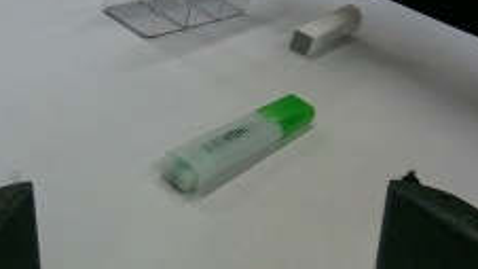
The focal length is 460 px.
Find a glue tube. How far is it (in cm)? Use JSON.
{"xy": [208, 155], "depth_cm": 23.7}
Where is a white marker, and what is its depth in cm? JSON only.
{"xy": [320, 30], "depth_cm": 37.5}
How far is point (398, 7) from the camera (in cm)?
52.8
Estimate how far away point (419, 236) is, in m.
0.088
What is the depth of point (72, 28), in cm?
34.6
